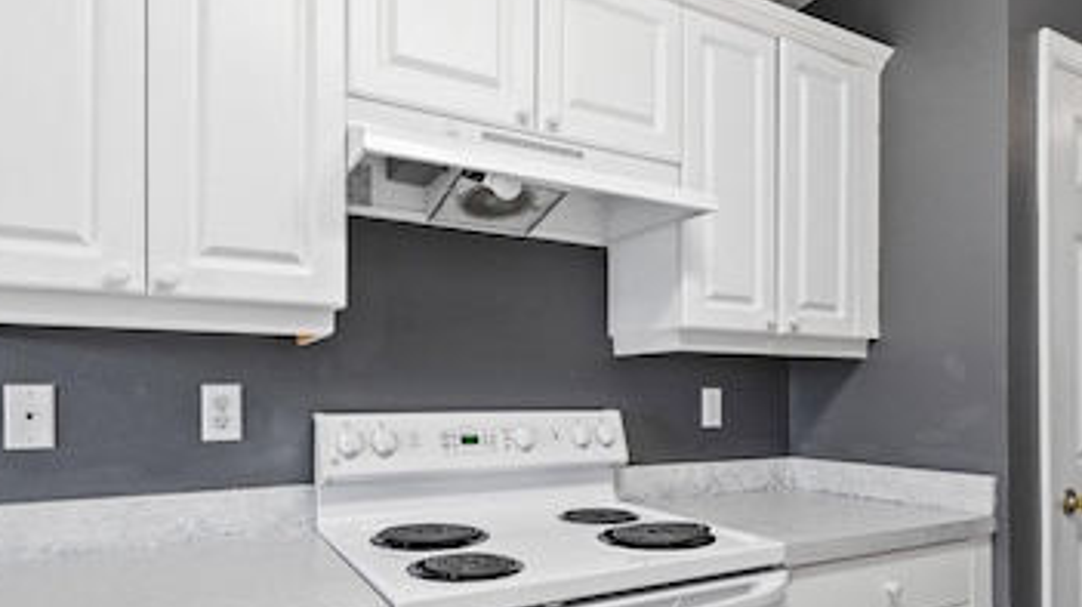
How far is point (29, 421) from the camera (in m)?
1.437
